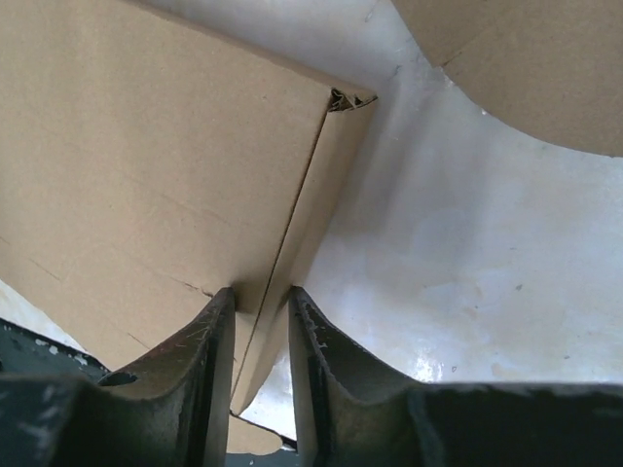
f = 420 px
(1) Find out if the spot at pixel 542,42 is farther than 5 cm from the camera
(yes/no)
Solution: yes
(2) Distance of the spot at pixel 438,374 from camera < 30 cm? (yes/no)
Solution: yes
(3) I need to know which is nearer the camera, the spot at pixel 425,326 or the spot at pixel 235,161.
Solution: the spot at pixel 235,161
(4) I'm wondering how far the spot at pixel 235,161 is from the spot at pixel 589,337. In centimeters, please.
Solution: 11.7 cm
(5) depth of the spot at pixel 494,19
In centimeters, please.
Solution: 10.9 cm
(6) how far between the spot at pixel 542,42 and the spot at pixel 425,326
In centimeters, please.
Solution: 9.3 cm
